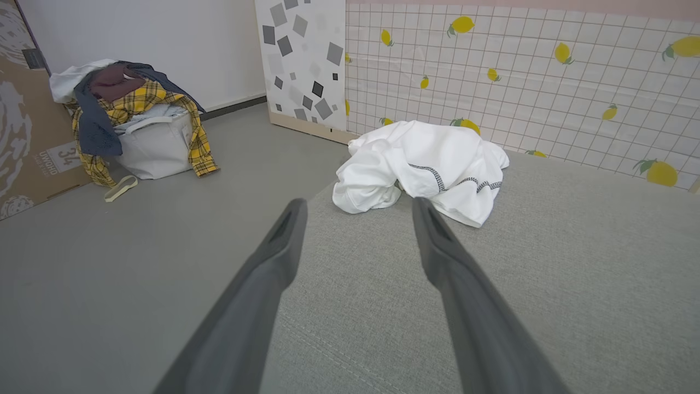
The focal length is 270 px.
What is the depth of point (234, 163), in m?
1.252
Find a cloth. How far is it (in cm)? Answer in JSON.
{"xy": [115, 81], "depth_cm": 91.2}
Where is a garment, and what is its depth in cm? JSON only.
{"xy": [445, 164], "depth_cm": 35.8}
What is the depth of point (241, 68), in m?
1.796
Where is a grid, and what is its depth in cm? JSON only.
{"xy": [536, 111], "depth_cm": 88.2}
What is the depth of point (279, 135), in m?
1.511
